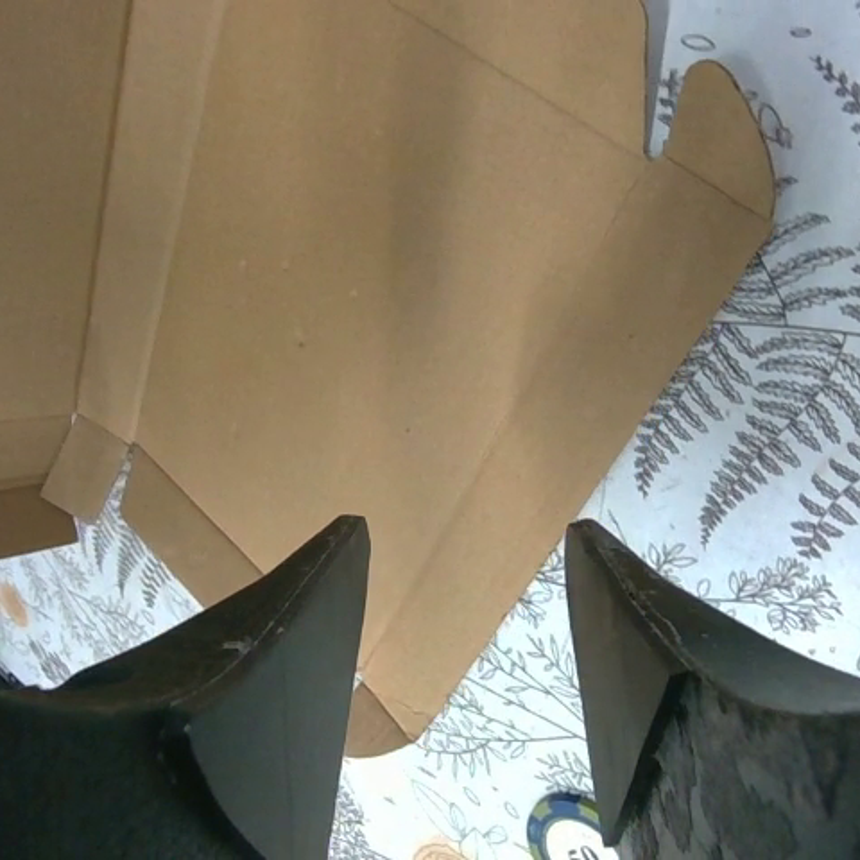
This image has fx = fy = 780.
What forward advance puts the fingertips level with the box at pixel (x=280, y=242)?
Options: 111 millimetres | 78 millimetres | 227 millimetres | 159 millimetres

111 millimetres

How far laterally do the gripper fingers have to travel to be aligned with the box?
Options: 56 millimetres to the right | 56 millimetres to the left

56 millimetres to the left

